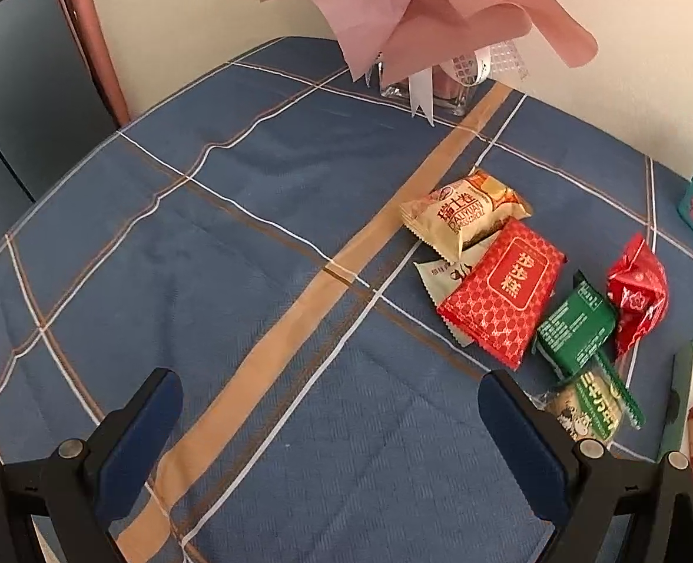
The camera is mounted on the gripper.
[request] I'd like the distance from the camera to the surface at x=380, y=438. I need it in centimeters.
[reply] 20.2 centimeters
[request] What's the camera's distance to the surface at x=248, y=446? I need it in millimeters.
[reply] 201 millimeters
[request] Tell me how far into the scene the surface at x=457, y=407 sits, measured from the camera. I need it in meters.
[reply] 0.210 meters
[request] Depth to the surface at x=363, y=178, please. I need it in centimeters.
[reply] 32.1 centimeters
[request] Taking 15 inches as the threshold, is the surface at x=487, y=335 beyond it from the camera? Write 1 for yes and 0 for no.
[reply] 0
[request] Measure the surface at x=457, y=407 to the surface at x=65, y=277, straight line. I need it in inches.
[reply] 14.3 inches
